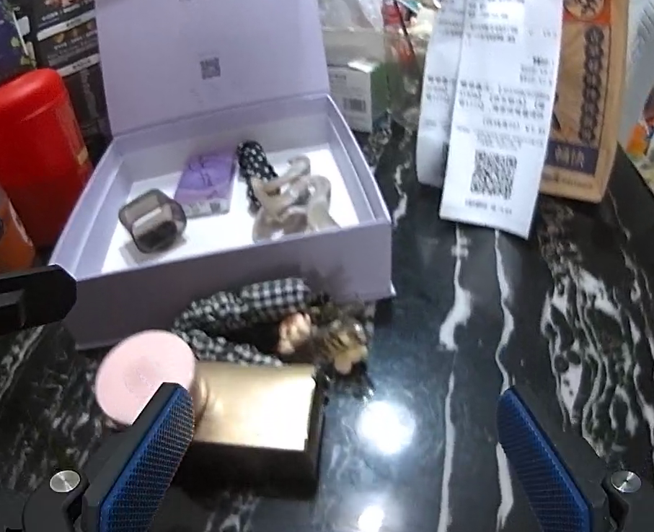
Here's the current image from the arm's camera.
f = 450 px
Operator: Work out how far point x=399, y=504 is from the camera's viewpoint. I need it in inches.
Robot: 7.2 in
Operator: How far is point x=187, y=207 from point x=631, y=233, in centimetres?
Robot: 37.4 cm
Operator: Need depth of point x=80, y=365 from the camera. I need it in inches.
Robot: 10.3 in
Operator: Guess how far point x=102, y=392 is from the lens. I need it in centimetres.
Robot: 17.5 cm
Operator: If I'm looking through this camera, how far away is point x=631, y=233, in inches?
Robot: 11.9 in
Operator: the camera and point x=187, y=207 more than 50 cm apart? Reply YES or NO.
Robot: NO
